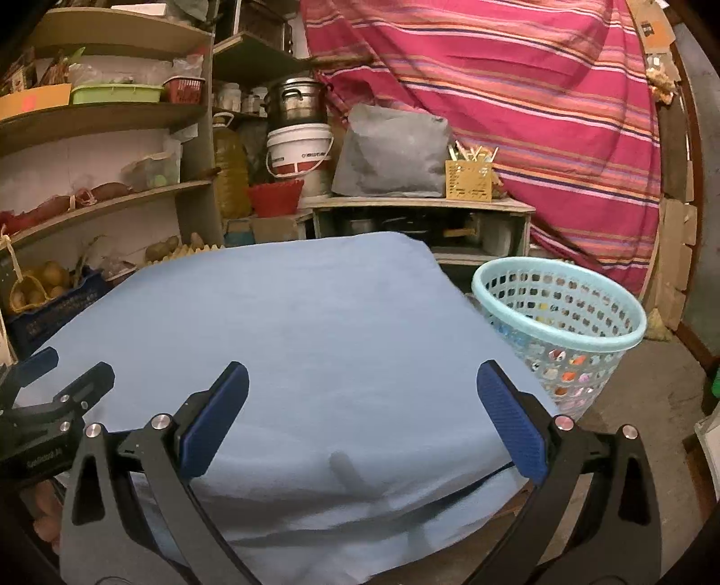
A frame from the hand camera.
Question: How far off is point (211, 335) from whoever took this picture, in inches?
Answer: Roughly 11.2 inches.

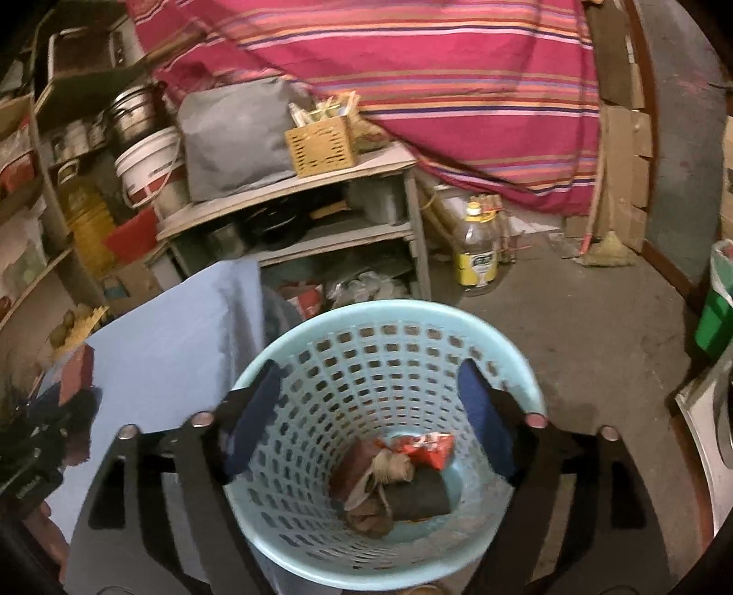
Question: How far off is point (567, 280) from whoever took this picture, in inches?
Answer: Roughly 37.9 inches.

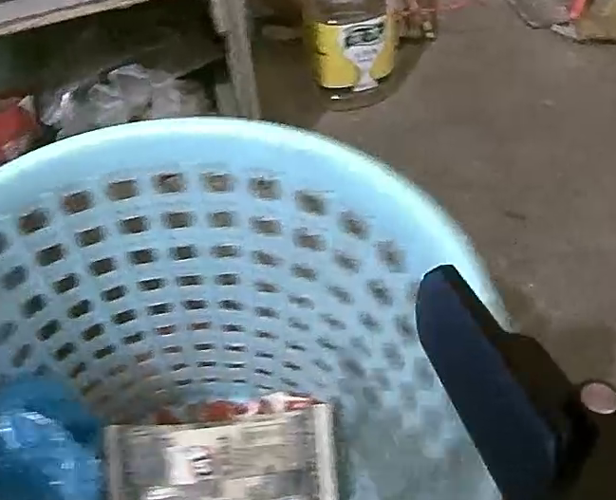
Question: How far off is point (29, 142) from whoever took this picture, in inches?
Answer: Roughly 33.6 inches.

